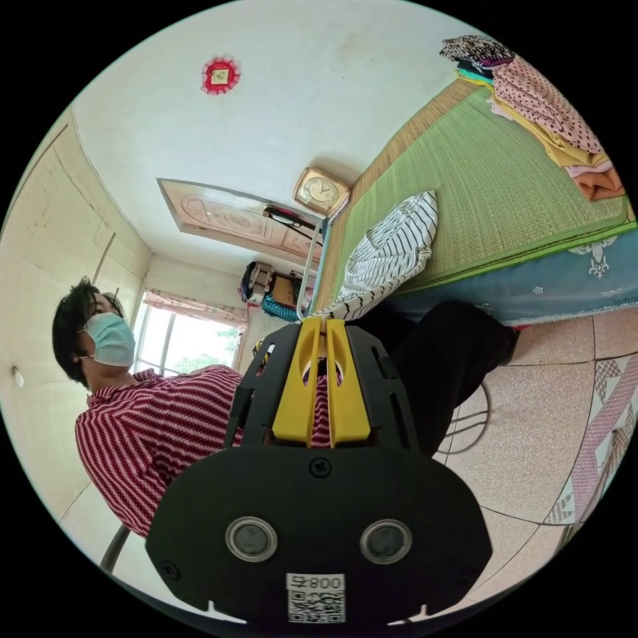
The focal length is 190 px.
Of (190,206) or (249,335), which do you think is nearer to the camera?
(190,206)

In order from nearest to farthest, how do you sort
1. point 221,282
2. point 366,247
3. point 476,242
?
point 476,242, point 366,247, point 221,282

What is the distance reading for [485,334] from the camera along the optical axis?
0.293 meters

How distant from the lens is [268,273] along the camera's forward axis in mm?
2240

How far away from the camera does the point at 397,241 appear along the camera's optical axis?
496 mm

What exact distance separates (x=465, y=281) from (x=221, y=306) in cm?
292.7

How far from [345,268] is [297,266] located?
1.600 meters

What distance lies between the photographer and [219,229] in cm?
173.1

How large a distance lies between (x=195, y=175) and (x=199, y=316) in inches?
80.01

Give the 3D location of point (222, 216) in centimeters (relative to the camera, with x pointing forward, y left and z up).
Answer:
(146.2, 95.8, 100.8)

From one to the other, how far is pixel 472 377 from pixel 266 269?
2.319m

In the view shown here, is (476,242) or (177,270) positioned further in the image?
(177,270)

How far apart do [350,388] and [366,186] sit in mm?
1060

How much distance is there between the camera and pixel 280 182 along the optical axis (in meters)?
1.036

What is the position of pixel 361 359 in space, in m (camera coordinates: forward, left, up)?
(0.086, -0.019, -0.018)

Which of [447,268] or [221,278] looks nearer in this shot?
[447,268]

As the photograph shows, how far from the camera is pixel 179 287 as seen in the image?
2.409m

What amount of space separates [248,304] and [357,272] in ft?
7.878

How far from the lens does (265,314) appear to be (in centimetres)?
287.3

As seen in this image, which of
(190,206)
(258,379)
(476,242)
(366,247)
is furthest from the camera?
(190,206)

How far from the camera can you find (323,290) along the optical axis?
1032mm

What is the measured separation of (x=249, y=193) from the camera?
1.146 m

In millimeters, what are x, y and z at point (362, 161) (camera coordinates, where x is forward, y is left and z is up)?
(804, -231, 910)
